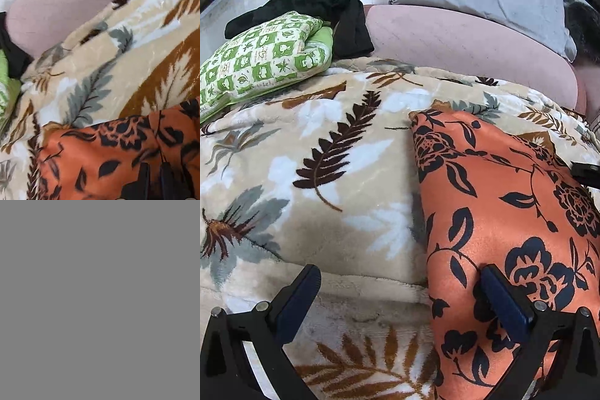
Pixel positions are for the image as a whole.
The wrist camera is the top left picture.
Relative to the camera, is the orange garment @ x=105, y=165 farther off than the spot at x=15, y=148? no
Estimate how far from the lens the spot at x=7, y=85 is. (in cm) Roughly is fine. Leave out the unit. 45
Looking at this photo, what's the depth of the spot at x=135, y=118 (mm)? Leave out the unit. 154
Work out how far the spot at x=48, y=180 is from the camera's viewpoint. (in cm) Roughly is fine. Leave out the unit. 21
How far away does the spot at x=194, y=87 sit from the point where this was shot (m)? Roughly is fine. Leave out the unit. 0.16
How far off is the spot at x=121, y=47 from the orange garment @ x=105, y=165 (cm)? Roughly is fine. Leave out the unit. 18
